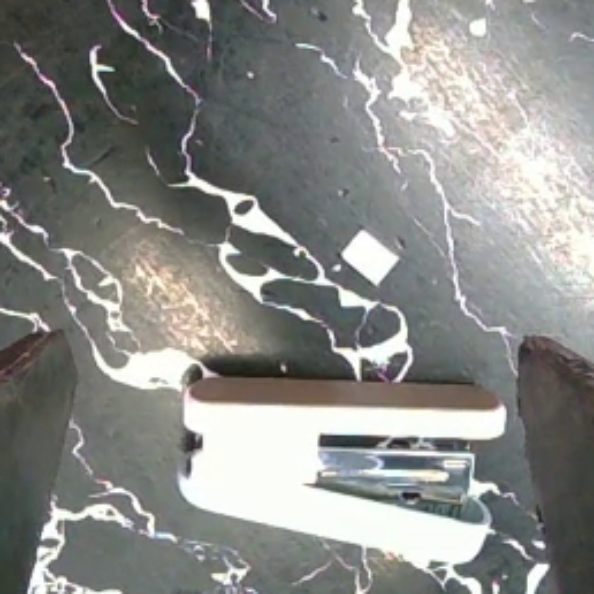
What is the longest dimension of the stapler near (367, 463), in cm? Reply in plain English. Best guess, 9.4 cm.
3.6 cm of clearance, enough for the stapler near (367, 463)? No
